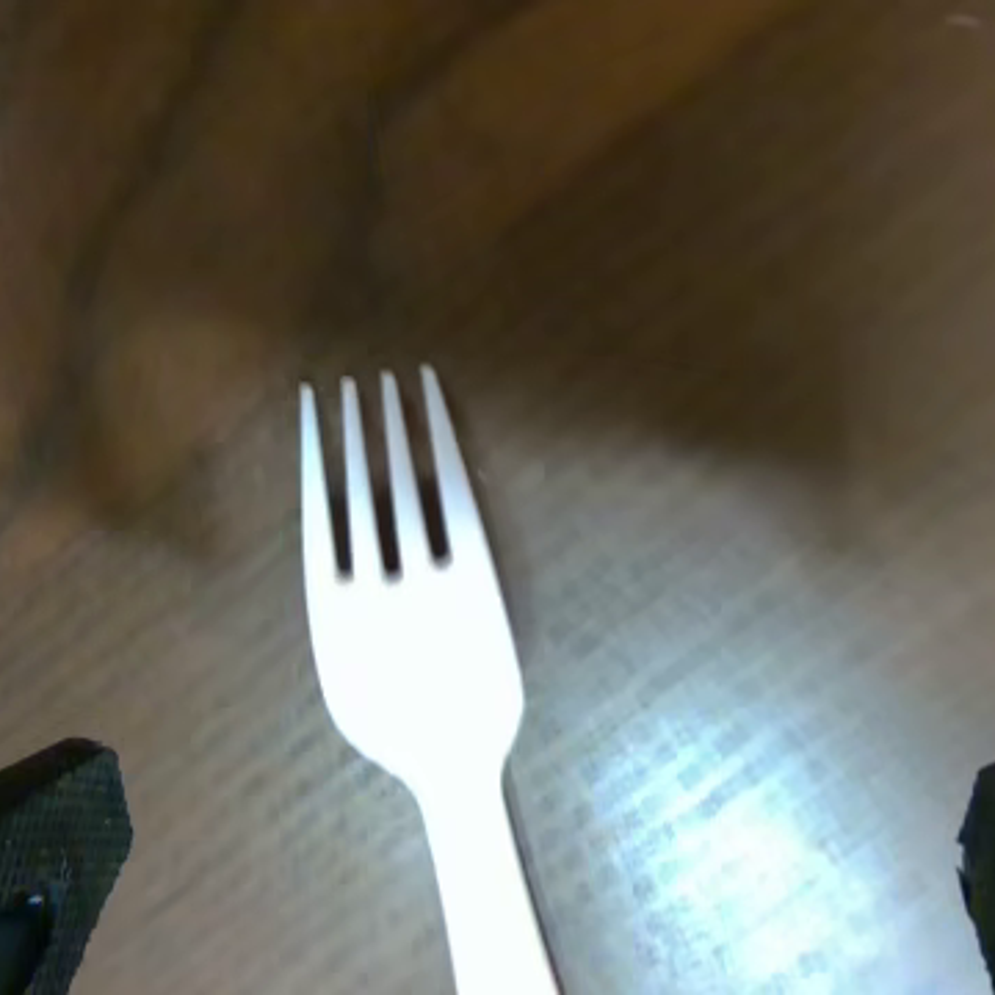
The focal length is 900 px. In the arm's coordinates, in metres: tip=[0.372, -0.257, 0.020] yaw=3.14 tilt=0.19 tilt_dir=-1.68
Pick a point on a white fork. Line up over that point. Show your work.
White fork: at (413, 639)
Where the gripper would land: (532, 703)
Error right in the picture ≈ -0.015 m
Error up in the picture ≈ 0.010 m
Picture right, in the arm's axes = (cos(yaw), sin(yaw)) = (cos(3.14), sin(3.14)) = (-1.000, 0.002)
Picture up, in the arm's axes = (-sin(yaw), cos(yaw)) = (-0.002, -1.000)
Move = error right × picture right + error up × picture up = -0.015 × (-1.000, 0.002) + 0.010 × (-0.002, -1.000) = (0.015, -0.010) m
New position = tip + move = (0.372, -0.257) + (0.015, -0.010) = (0.387, -0.267) m
Distance to move = √(0.015² + (-0.010)²) = 0.018 m
Already lined up (within 0.02 m)? 0.018 < 0.02, so yes
